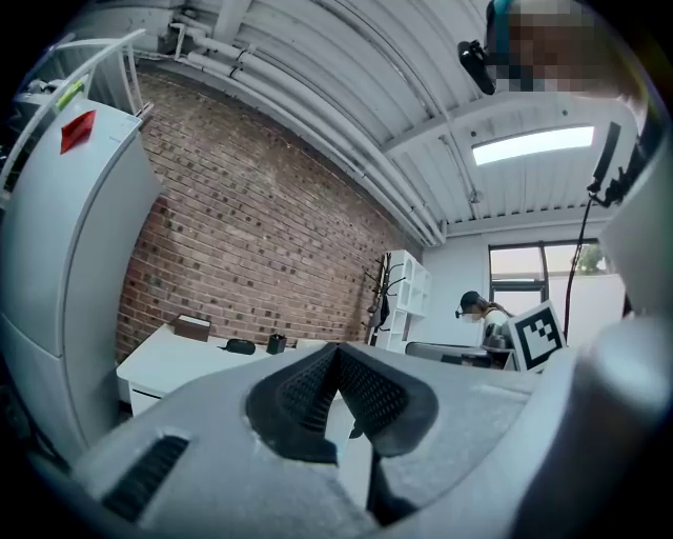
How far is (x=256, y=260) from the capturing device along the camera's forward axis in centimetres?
103.8

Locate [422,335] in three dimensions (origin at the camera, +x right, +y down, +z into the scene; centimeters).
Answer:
(132.5, 108.9, 215.9)

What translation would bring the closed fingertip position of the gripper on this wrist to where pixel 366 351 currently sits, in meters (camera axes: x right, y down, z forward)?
(0.012, 0.003, -0.015)

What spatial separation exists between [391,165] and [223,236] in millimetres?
1583

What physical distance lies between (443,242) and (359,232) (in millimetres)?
1700

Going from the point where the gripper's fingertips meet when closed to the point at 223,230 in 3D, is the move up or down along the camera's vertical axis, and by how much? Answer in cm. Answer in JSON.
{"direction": "up", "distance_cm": 28.3}

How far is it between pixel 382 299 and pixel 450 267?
172.2 centimetres

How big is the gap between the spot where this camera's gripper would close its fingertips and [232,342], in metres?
0.937

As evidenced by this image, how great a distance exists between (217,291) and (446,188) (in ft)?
9.122

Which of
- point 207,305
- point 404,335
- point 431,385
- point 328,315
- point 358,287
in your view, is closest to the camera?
point 431,385

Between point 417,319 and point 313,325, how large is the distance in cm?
182.3

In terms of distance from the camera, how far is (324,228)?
1.415m

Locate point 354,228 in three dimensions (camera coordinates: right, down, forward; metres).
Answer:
(0.198, -0.386, 1.665)

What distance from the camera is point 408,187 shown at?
157.6 cm

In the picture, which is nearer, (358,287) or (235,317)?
(235,317)

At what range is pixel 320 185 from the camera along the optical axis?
1.402m

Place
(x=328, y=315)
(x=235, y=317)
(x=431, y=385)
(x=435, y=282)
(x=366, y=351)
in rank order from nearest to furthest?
1. (x=431, y=385)
2. (x=366, y=351)
3. (x=235, y=317)
4. (x=328, y=315)
5. (x=435, y=282)

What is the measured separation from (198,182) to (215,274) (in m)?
0.625

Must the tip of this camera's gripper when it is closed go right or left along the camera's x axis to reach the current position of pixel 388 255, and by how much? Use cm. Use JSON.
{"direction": "right", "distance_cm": 50.3}

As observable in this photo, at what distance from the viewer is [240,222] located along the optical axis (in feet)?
3.186

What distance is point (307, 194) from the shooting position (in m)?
1.313

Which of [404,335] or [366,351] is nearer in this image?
[366,351]

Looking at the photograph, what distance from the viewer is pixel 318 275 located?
4.459 ft

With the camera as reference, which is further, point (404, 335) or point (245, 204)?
point (404, 335)

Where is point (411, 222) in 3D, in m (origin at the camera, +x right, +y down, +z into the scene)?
(1.127, -0.635, 2.204)

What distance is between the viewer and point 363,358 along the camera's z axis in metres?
0.084

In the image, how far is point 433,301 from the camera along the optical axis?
2256mm
